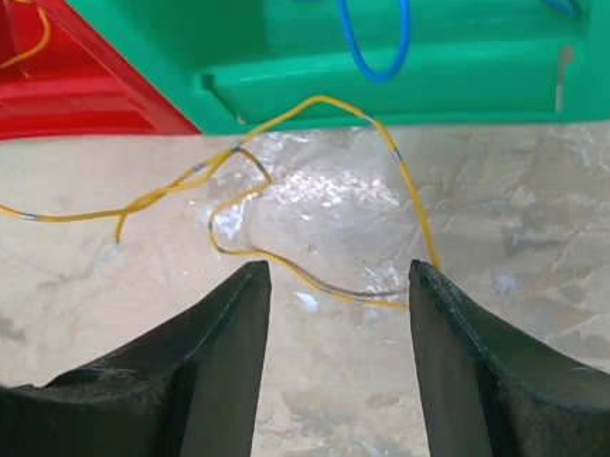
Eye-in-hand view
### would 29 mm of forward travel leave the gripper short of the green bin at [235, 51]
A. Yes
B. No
A

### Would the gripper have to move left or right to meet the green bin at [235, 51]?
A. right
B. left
B

